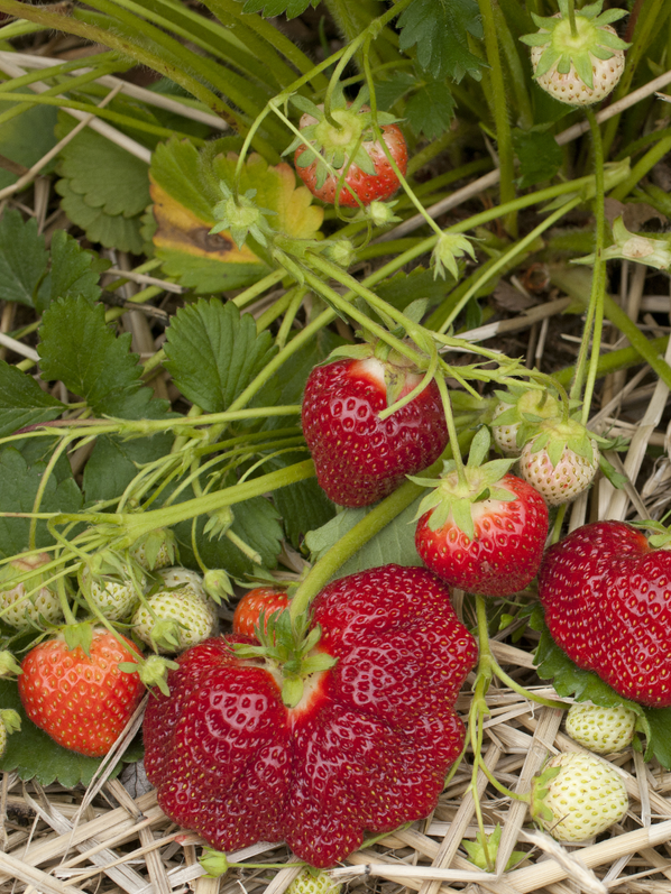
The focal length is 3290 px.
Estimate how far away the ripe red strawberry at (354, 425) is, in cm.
77.1
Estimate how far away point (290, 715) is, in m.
0.766
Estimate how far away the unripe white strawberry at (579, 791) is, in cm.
77.7
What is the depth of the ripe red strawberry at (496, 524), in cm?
76.6
